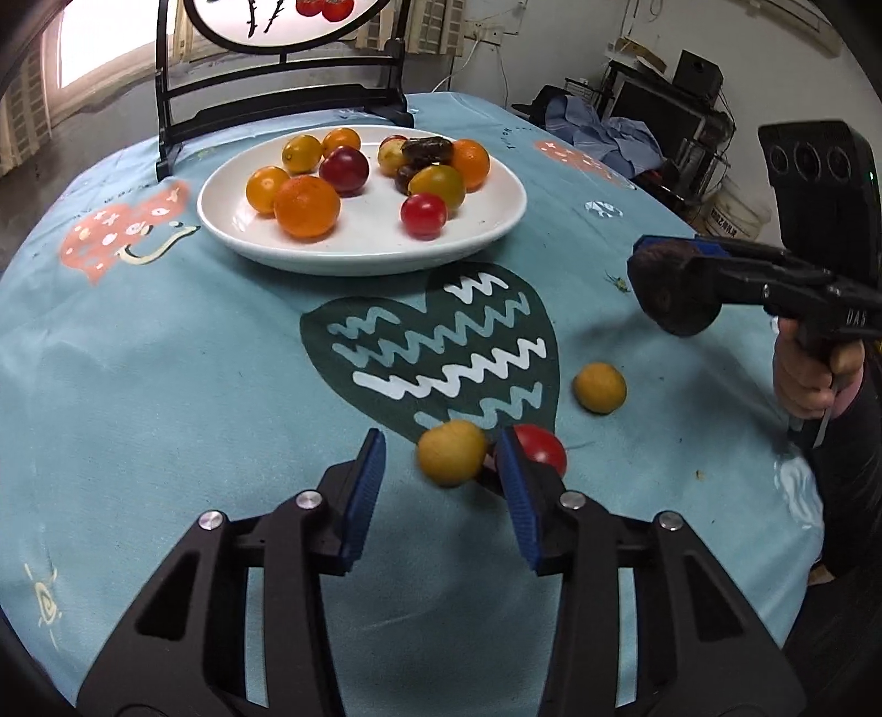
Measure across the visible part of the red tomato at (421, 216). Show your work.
Physical span ≈ 3.0 cm
Opposite edges: (400, 216), (447, 216)
Span in the image = 447 − 400 = 47 px
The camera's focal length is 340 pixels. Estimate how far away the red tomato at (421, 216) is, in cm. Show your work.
Distance = focal length × physical span ÷ span in the image = 340 × 3.0 ÷ 47 = 21.7 cm
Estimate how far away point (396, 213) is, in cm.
23.9
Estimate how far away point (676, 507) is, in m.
0.131
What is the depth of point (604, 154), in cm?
87.2
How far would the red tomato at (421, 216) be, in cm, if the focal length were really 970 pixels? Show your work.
Distance = focal length × physical span ÷ span in the image = 970 × 3.0 ÷ 47 = 61.9 cm
